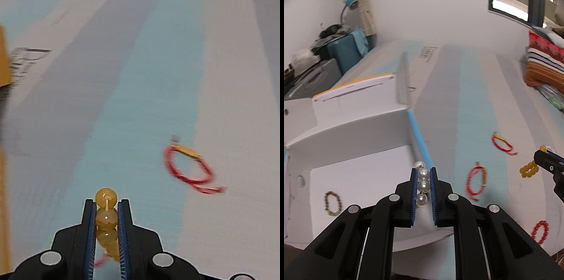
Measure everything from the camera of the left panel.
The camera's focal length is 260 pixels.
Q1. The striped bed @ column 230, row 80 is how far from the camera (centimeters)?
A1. 46.6

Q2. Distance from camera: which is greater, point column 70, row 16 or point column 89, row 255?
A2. point column 70, row 16

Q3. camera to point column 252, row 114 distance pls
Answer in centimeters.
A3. 41.0

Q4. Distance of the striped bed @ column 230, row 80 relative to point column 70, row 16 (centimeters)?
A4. 45.5

